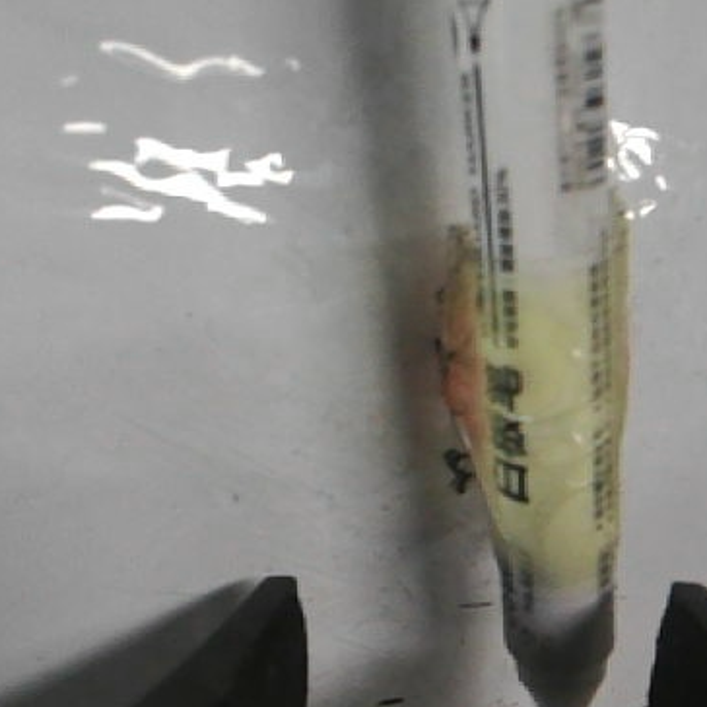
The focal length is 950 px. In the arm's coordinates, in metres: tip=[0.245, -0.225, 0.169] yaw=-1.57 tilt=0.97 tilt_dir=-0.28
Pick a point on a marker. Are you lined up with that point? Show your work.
Marker: pixel (546, 338)
Where the gripper would land if it went straight down: (418, 691)
Gap right in the image ≈ -0.007 m, after correcting for the viewing angle (in raw pixels, the point is right of the landing spot)
Gap up in the image ≈ 0.026 m
Image right, in the arm's axes = (cos(yaw), sin(yaw)) = (cos(-1.57), sin(-1.57)) = (0.001, -1.000)
Image up, in the arm's axes = (-sin(yaw), cos(yaw)) = (1.000, 0.001)
Move = gap right · image right + gap up · image up = -0.007 · (0.001, -1.000) + 0.026 · (1.000, 0.001) = (0.026, 0.007) m
Goal = tip + move = (0.245, -0.225) + (0.026, 0.007) = (0.271, -0.218) m
Distance to move = √(0.026² + 0.007²) = 0.027 m
Lined up (within 0.02 m)? 0.027 ≥ 0.02, so no
